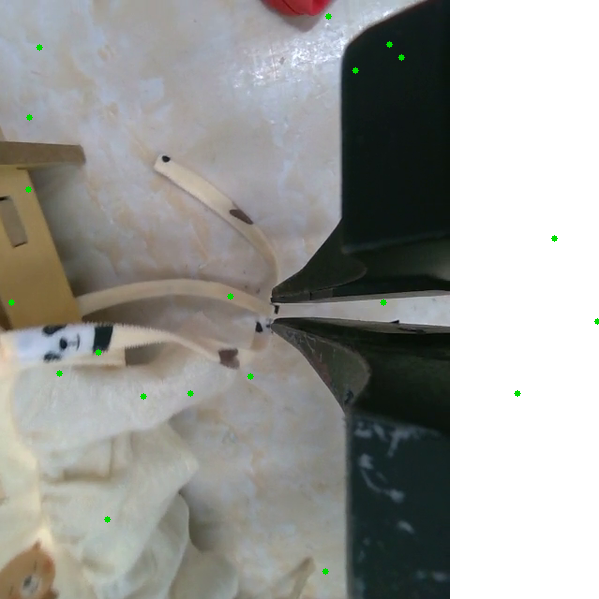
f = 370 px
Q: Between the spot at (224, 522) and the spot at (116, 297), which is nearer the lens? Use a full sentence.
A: Looking at the spot at (116, 297) and the spot at (224, 522), the camera sits closer to the spot at (116, 297).
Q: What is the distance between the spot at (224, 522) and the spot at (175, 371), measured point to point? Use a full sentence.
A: Going straight from the spot at (224, 522) to the spot at (175, 371) covers 23.9cm.
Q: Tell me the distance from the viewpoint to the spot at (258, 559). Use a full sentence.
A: The spot at (258, 559) sits 33.4cm from the camera.
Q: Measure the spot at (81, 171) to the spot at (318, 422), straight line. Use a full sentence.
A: The vector from the spot at (81, 171) to the spot at (318, 422) has a length of 23.9cm.
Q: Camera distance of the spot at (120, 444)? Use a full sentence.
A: The camera's distance to the spot at (120, 444) comes out to 18.3cm.
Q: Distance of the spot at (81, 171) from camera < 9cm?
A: No.
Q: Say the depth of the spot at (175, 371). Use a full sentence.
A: The camera sees the spot at (175, 371) at a depth of 14.9cm.
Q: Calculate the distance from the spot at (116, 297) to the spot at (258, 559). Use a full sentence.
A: The direct distance between the spot at (116, 297) and the spot at (258, 559) works out to 27.8cm.
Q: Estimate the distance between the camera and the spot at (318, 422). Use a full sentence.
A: Relative to the camera, the spot at (318, 422) sits at a depth of 27.7cm.
